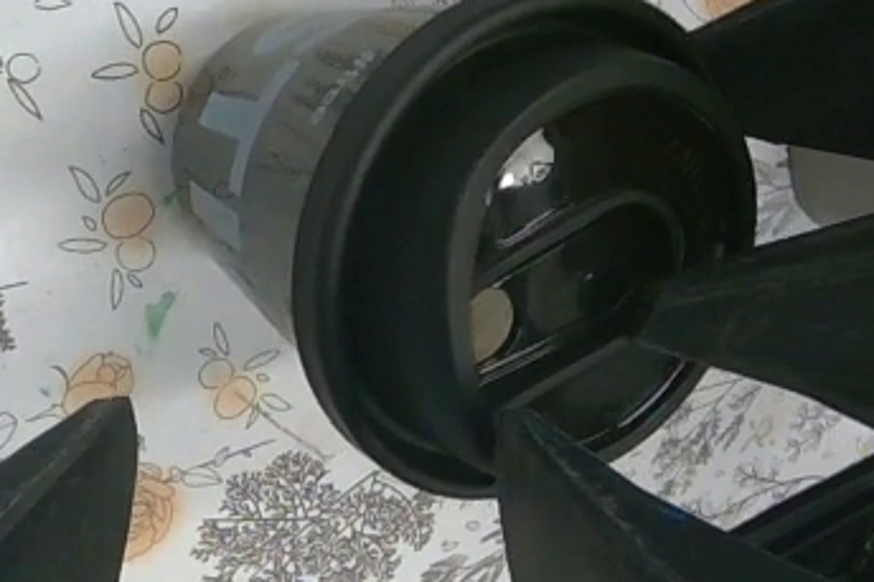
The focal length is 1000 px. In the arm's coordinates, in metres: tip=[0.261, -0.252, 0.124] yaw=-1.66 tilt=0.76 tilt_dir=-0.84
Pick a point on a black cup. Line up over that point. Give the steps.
Black cup: pixel (456, 196)
Spot straight below the gripper: (72, 256)
Error right in the picture ≈ 0.019 m
Error up in the picture ≈ 0.035 m
Picture right, in the arm's axes = (cos(yaw), sin(yaw)) = (cos(-1.66), sin(-1.66)) = (-0.089, -0.996)
Picture up, in the arm's axes = (-sin(yaw), cos(yaw)) = (0.996, -0.089)
Move = error right * picture right + error up * picture up = 0.019 * (-0.089, -0.996) + 0.035 * (0.996, -0.089) = (0.033, -0.022) m
New position = tip + move = (0.261, -0.252) + (0.033, -0.022) = (0.294, -0.274) m
Length of the move = sqrt(0.033^2 + (-0.022)^2) = 0.040 m
Lined up already (within 0.02 m)? 0.040 >= 0.02, so no
